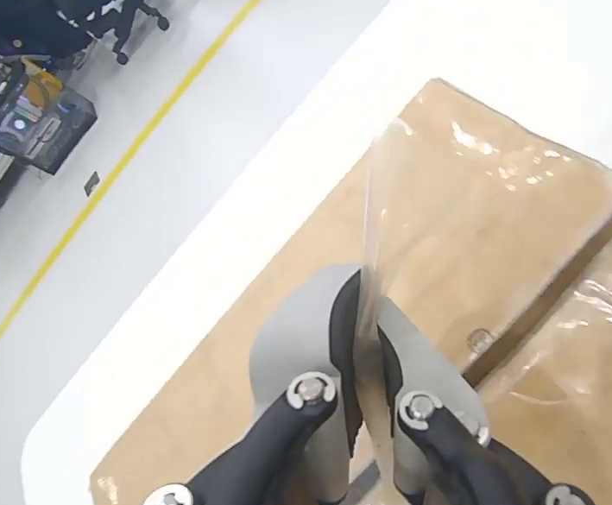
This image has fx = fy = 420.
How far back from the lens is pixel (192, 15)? Depth: 95.3in.
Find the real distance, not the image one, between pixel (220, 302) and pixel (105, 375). ~8.7in
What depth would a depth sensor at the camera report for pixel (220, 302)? About 19.6in.
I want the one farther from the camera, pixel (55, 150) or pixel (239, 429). Pixel (55, 150), I'd say.
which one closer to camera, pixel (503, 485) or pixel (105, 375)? Pixel (503, 485) is closer to the camera.
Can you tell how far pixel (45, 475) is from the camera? 23.2in, roughly.
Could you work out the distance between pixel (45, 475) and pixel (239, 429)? It comes to 22.3in.
